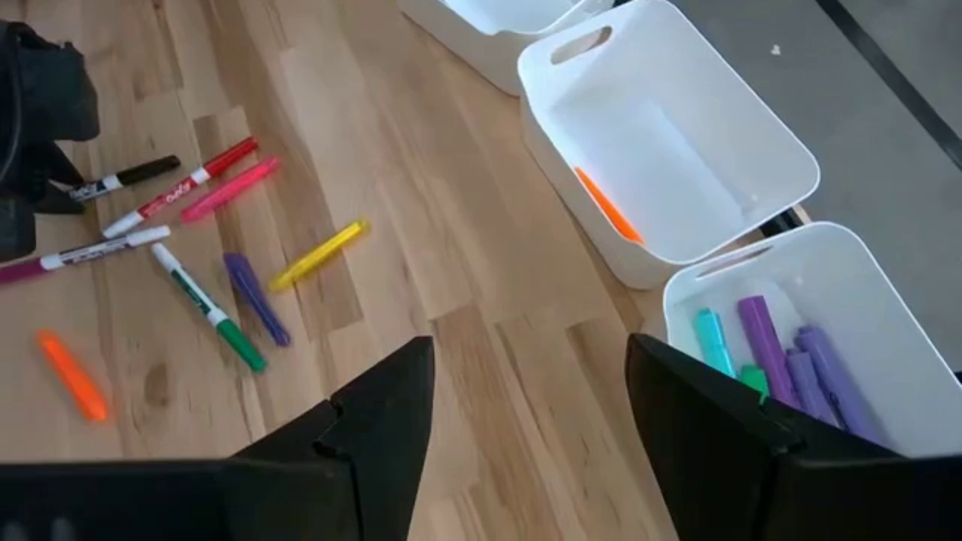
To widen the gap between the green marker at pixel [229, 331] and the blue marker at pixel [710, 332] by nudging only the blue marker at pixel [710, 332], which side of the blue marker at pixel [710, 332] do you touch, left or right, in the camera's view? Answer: left
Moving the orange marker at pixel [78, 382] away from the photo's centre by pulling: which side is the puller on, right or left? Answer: left
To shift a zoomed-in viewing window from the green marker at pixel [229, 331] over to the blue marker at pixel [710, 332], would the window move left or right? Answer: right
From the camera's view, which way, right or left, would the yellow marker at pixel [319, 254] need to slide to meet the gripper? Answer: right
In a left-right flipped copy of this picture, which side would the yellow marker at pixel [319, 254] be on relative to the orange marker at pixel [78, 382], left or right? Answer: left
